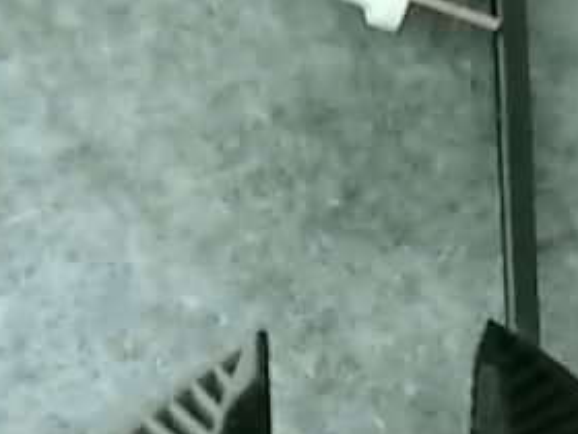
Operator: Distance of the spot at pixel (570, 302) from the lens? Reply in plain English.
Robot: Relative to the camera, the spot at pixel (570, 302) sits at a depth of 0.135 meters.
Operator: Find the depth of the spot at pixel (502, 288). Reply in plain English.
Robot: Seen from the camera, the spot at pixel (502, 288) lies at a depth of 0.134 meters.
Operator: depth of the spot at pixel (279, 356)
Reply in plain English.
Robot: The spot at pixel (279, 356) has a depth from the camera of 0.139 meters.
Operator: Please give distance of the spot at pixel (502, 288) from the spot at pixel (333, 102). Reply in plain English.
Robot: The estimated distance from the spot at pixel (333, 102) to the spot at pixel (502, 288) is 0.037 meters.
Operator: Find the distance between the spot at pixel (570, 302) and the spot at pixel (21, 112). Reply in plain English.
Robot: The estimated distance from the spot at pixel (21, 112) to the spot at pixel (570, 302) is 0.081 meters.
